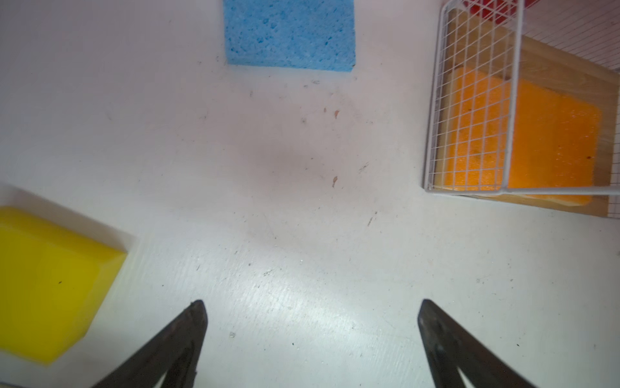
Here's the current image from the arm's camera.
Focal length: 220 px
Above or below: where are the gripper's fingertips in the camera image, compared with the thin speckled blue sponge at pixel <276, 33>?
In the camera image, the gripper's fingertips are below the thin speckled blue sponge at pixel <276, 33>.
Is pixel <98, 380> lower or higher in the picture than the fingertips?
Pixel <98, 380> is lower in the picture.
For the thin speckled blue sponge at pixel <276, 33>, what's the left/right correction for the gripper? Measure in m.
About 0.029 metres left, I think.
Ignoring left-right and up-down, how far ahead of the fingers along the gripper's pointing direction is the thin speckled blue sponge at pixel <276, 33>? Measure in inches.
About 6.7 inches.
